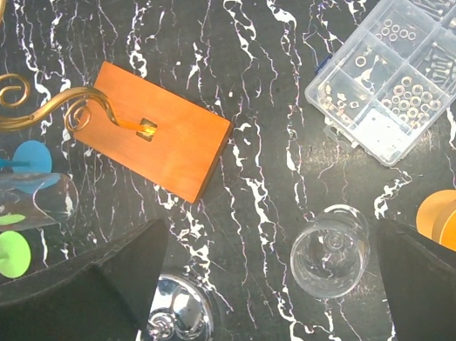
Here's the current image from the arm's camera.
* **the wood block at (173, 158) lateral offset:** 13 cm to the left
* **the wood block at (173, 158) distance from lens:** 51 cm
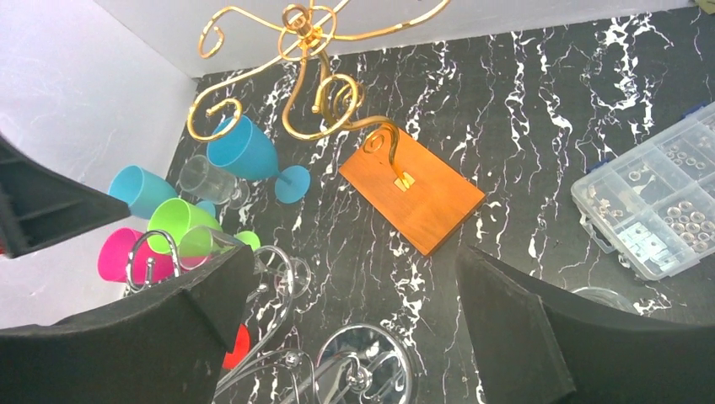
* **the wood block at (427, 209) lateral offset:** 11 cm to the right
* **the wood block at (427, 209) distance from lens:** 53 cm
